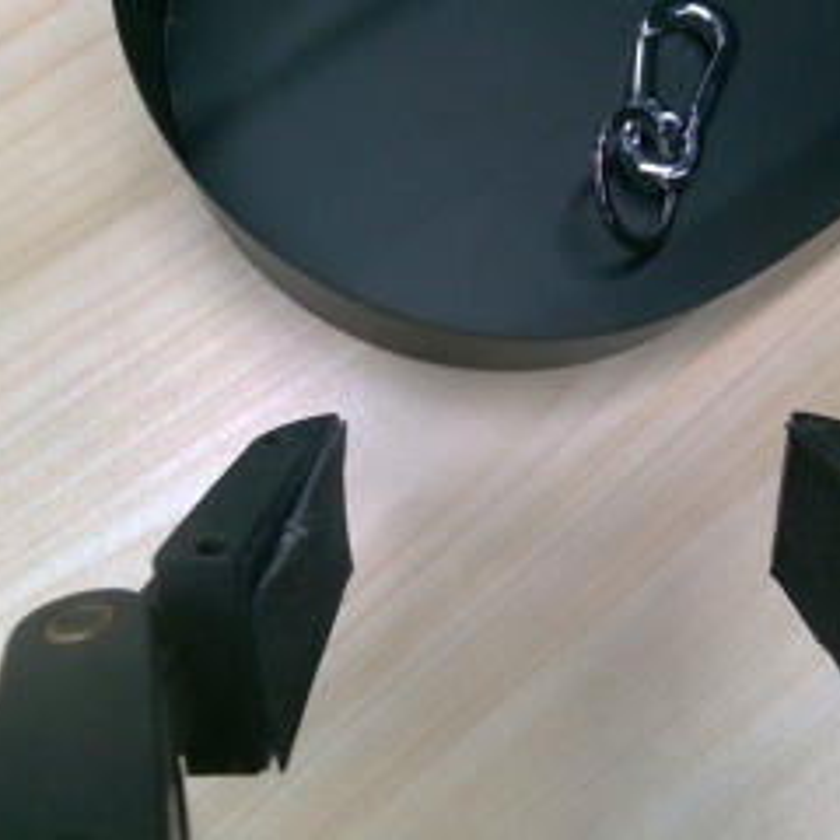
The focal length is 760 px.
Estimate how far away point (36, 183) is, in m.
0.160
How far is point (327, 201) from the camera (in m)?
0.167
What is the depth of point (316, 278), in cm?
14.0
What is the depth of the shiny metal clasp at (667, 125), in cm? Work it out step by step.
True span ≈ 2.0 cm
Edges: (621, 108), (703, 139)
Span in the image = sqrt((703 - 621)^2 + (139 - 108)^2) = 88 px
Distance from the camera = focal length * true span / span in the image = 760 * 2.0 / 88 = 17.3 cm
